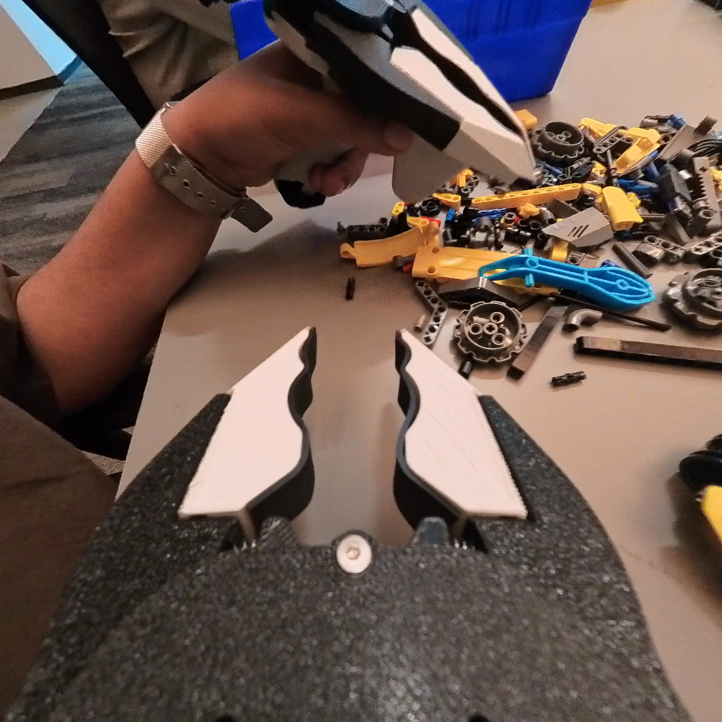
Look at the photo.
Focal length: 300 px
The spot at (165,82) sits 67 cm from the camera.
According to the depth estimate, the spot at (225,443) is 8 cm from the camera.
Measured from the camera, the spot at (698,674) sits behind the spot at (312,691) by 7 cm.
